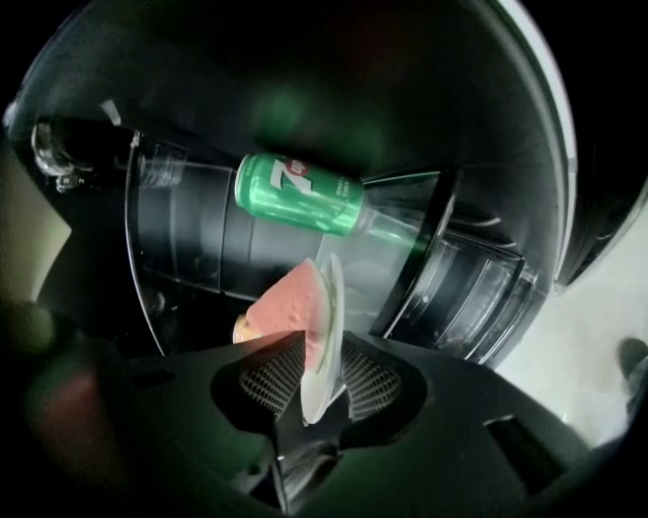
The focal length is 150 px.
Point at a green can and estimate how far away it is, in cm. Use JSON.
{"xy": [298, 192], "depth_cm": 11.0}
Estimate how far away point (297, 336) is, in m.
0.09
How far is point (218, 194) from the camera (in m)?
0.21
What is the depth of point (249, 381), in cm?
4.9
